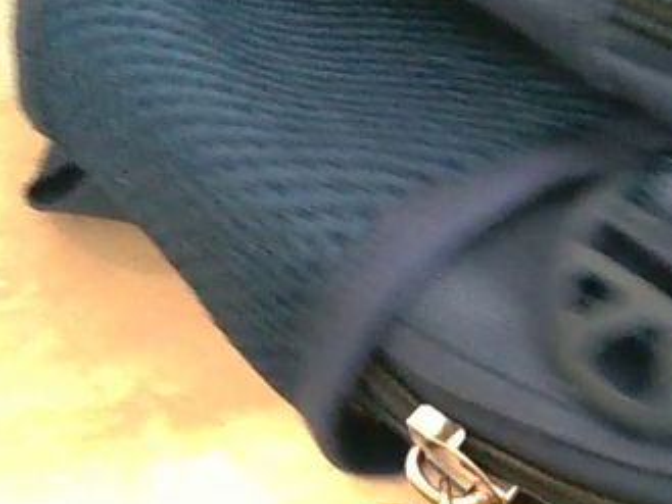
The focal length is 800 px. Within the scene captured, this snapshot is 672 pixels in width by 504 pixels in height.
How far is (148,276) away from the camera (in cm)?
22.5

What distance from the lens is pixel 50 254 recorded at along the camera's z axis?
8.65 inches

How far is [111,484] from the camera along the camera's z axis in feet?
0.686

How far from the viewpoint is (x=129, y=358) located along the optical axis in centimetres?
21.8

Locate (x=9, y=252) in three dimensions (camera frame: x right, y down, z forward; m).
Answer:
(-0.083, 0.000, 0.217)

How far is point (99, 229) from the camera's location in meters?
0.224

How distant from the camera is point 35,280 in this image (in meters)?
0.217

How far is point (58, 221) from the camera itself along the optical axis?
223mm

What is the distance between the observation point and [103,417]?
21.3 cm

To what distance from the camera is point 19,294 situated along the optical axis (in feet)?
0.706

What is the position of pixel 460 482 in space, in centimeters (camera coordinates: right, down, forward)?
(1.4, 2.5, 8.7)
